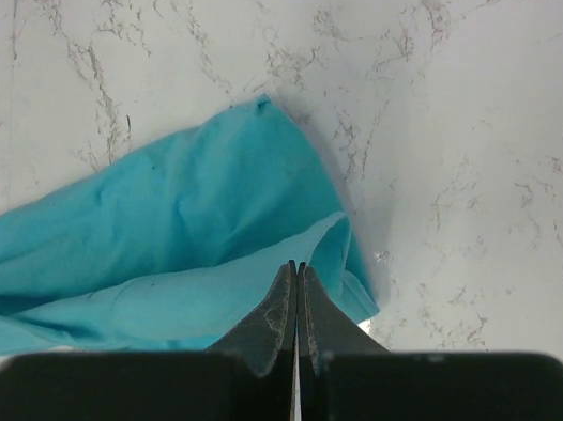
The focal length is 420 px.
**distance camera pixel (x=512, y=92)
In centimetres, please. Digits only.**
31.0

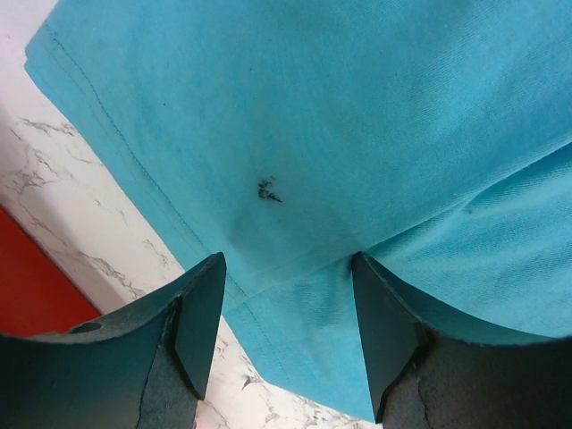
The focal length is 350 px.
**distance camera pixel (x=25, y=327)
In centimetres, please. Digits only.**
19.8

